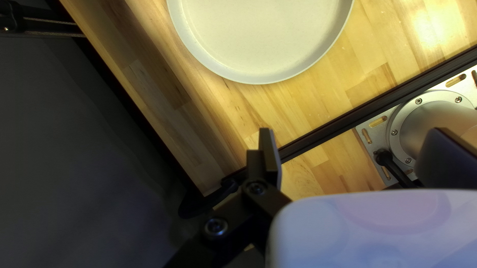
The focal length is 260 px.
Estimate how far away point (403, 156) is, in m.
0.422
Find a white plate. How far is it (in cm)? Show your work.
Position in the image: (257, 40)
Edges: (182, 42), (334, 42)
Apparent size = 334 − 182 = 152 px
Real size ≈ 21.3 cm
Distance from the camera = focal length × real size ÷ apparent size = 260 × 21.3 ÷ 152 = 36.4 cm
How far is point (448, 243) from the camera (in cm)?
6.4
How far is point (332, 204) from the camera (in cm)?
7.6
